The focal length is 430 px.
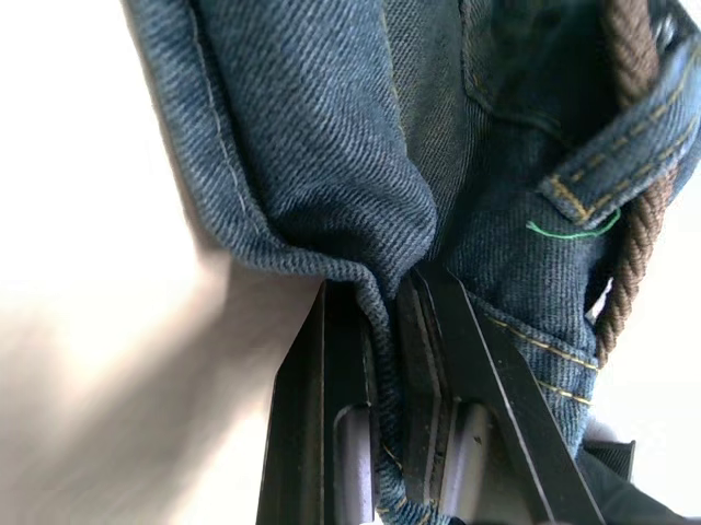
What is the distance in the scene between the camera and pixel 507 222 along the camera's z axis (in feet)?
0.297

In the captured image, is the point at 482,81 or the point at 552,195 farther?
the point at 482,81

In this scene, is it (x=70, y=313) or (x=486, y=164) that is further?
(x=486, y=164)

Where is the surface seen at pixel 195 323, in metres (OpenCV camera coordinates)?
(-0.029, 0.013, 0.081)

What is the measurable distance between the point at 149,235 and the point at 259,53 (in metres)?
0.034

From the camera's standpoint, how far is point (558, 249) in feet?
0.273

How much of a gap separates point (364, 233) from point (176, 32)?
0.136 ft

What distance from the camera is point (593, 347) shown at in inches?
3.30

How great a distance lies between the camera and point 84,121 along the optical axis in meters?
0.062

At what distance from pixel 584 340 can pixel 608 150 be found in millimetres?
36

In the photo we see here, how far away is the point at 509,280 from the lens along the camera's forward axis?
8.7cm

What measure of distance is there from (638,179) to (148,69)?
83 mm

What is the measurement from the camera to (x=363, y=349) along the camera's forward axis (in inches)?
2.55

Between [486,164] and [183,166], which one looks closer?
[183,166]

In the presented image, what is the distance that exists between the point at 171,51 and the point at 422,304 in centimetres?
5.6

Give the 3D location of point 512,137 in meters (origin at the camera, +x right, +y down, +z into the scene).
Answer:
(0.038, -0.028, 0.101)

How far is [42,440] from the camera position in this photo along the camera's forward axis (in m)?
0.065

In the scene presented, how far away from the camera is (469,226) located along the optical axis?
0.321 feet

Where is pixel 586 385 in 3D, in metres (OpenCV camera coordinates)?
(0.046, 0.025, 0.083)

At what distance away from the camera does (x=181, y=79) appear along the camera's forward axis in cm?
6.4
